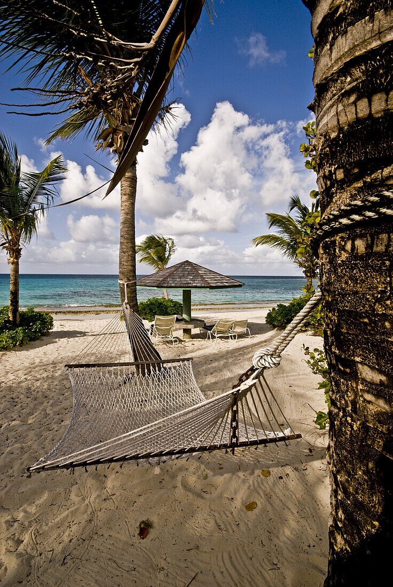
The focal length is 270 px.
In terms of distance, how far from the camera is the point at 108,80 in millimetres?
3287

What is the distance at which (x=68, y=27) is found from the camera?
44.9 inches

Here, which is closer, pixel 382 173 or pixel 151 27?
pixel 382 173

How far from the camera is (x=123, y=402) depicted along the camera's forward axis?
126 inches

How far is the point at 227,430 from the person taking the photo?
228cm

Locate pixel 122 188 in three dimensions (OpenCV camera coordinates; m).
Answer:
(-1.34, -1.92, 4.84)

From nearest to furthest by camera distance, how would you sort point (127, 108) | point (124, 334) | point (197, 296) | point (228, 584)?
point (228, 584) < point (127, 108) < point (124, 334) < point (197, 296)

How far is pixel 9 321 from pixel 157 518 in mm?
6361

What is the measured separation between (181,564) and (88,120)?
6.70m

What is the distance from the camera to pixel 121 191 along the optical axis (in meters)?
4.85

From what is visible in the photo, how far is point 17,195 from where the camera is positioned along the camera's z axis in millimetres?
6062

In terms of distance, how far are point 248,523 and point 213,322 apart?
8283 millimetres

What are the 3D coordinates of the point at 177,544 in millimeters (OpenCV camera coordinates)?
(-117, 1543, 1639)

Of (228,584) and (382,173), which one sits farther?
(228,584)

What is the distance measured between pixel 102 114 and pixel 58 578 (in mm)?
6140

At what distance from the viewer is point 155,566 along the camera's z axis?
1.52 m

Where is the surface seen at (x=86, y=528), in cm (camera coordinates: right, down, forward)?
(-72, 154, 175)

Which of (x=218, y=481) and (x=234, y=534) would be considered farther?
(x=218, y=481)

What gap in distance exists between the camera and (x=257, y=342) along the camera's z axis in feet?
21.5

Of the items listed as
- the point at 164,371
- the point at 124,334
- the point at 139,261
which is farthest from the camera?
the point at 139,261

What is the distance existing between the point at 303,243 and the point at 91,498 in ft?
8.18

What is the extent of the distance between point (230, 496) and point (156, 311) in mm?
7856

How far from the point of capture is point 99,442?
2213mm
